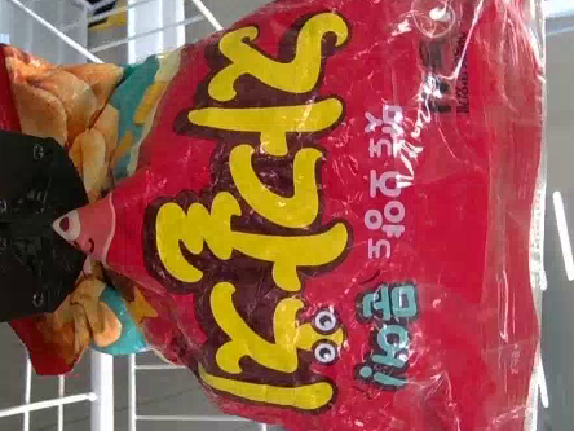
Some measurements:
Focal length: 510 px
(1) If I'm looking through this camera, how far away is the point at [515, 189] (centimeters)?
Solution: 13.1 cm
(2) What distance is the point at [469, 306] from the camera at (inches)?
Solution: 5.2 in
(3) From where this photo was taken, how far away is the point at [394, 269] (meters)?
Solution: 0.131 m
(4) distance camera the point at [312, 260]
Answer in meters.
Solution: 0.132 m
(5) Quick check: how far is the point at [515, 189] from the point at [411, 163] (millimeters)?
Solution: 27 mm
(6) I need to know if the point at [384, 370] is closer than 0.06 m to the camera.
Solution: Nope
